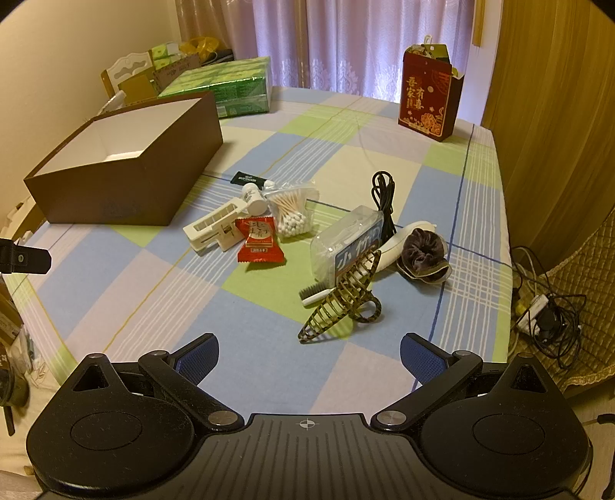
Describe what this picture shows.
A black gripper faces a table with a pastel checked cover, scattered with small household items and boxes, with a curtain behind it and a wooden panel to the right.
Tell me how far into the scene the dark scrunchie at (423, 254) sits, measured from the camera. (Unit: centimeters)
Approximately 28.3 centimeters
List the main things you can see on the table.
There is a brown open box, a green package, a dark red carton, a red sachet, a small bag of cotton swabs, a clear plastic package, a white-handled brush, a coiled black cable, a spiral hair clip and a dark scrunchie.
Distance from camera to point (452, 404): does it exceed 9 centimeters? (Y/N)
N
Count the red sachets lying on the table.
One red sachet
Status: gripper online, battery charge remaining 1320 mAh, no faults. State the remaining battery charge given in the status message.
1320 mAh
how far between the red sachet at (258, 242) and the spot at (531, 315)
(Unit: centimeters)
Approximately 63.2 centimeters
